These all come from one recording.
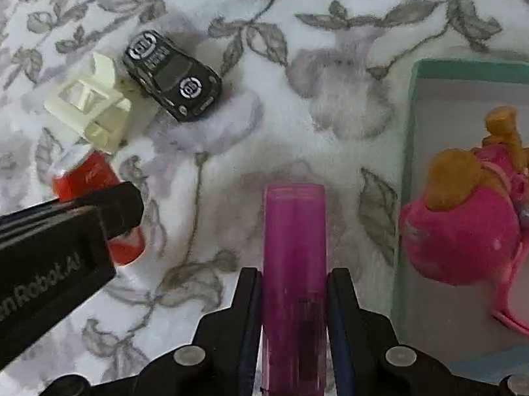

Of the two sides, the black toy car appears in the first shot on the left.
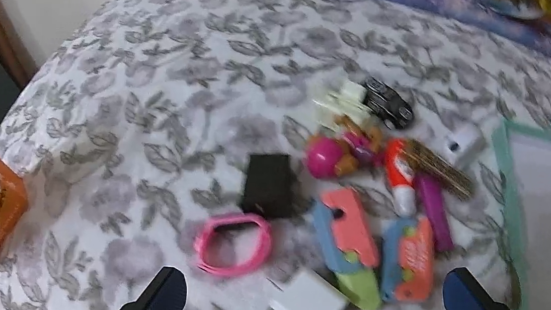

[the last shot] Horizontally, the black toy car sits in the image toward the right.
